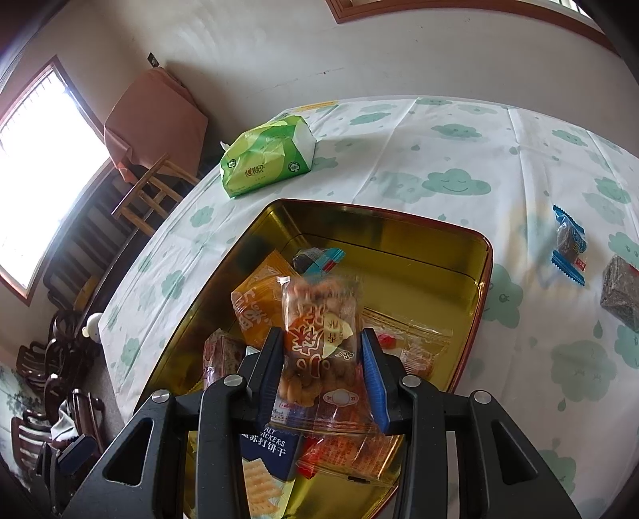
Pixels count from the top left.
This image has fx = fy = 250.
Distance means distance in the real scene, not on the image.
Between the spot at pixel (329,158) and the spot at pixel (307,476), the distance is 34.4 cm.
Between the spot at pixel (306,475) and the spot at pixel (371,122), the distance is 43.7 cm.
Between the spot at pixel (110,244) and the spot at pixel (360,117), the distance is 264.9 cm.
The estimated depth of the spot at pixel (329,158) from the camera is 31.2 cm.
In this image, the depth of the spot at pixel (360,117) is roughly 36.7 cm.
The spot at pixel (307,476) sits 11.1 cm from the camera.
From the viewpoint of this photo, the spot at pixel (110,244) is 182.0 cm away.
